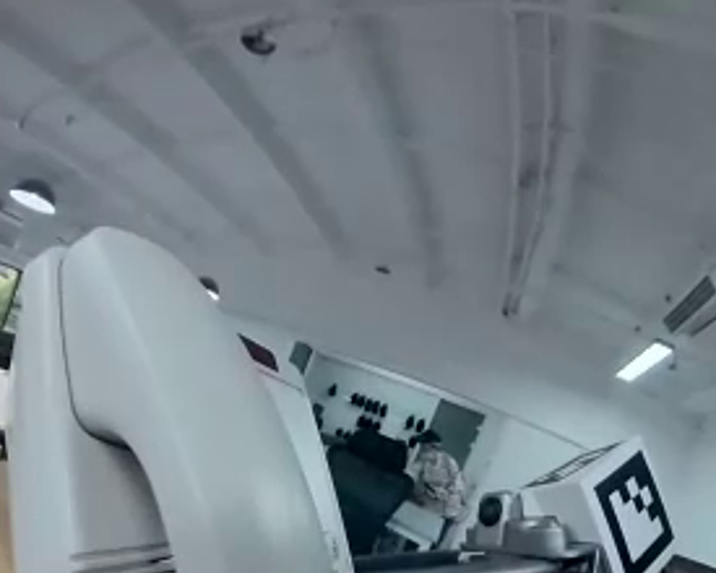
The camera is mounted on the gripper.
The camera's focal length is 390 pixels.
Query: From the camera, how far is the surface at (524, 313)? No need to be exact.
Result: ~5.4 meters.
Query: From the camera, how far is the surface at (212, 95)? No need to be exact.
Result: ~3.7 meters.
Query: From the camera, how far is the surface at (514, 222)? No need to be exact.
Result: ~3.9 meters.
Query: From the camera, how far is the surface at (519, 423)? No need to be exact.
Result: ~5.1 meters.
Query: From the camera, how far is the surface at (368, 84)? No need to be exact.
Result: ~3.3 meters.
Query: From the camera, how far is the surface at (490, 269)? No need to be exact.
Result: ~5.0 meters.
